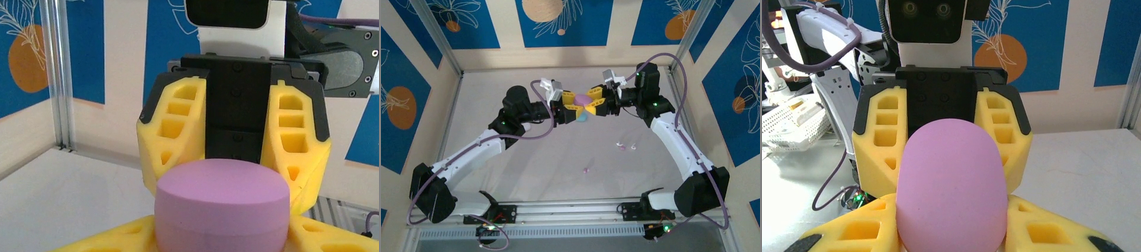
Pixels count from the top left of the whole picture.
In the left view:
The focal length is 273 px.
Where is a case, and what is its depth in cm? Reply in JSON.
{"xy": [219, 222], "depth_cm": 6.4}
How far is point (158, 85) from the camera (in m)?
0.135
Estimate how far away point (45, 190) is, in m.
0.597
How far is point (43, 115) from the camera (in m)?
0.721
